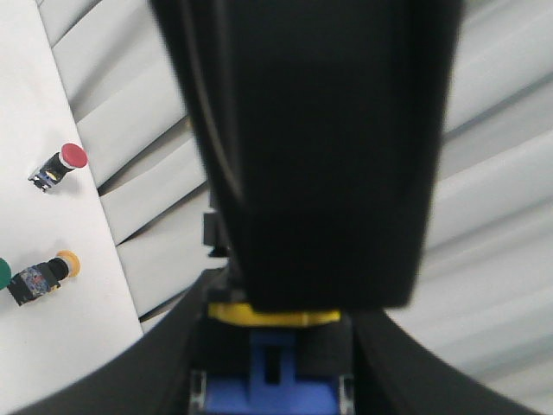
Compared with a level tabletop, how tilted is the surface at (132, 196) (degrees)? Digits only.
80
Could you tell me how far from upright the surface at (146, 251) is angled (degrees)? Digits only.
5
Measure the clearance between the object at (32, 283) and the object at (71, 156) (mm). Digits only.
102
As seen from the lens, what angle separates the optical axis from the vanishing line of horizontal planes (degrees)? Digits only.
20
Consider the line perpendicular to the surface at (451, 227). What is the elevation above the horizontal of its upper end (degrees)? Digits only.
1
